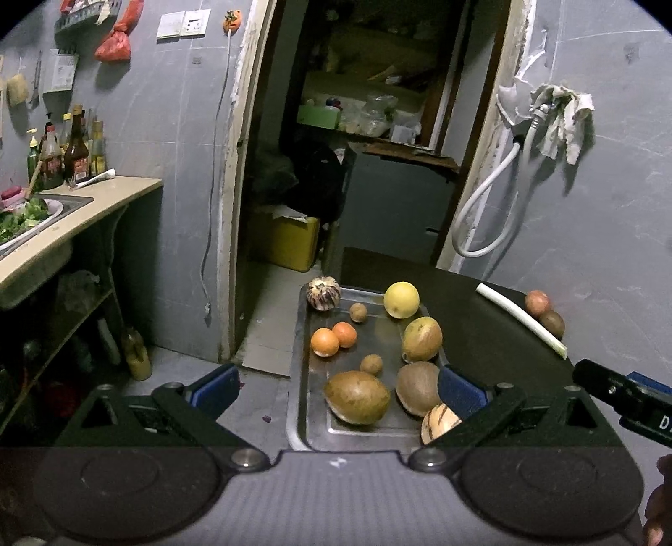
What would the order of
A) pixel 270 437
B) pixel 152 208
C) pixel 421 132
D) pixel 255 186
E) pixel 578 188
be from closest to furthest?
pixel 578 188 < pixel 152 208 < pixel 270 437 < pixel 255 186 < pixel 421 132

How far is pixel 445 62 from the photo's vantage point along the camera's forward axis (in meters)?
1.550

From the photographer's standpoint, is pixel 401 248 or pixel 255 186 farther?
pixel 255 186

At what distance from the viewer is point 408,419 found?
1.102 feet

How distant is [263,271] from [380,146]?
1.049m

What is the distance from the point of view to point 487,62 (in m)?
1.099

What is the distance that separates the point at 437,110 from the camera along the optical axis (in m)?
1.720

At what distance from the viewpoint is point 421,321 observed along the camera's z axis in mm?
416

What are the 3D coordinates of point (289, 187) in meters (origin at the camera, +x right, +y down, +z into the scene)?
(-0.302, -0.599, 1.742)

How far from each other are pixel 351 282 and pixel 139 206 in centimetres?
84.3

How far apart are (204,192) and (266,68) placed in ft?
1.469

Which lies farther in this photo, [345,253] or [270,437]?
[270,437]

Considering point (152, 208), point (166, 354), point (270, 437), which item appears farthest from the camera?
point (166, 354)

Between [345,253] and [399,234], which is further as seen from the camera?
[399,234]

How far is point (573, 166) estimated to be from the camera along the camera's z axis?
55.4cm

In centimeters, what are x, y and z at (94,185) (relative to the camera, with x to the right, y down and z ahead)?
(-79.1, -33.8, 72.7)

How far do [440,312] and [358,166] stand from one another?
84.2cm

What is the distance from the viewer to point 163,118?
748 millimetres

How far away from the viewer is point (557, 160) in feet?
2.040

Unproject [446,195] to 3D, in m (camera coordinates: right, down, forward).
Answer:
(0.452, -0.406, 1.247)

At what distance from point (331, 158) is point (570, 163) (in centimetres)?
143.8

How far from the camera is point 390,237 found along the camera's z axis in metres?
1.355

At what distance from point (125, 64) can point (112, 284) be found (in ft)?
2.582
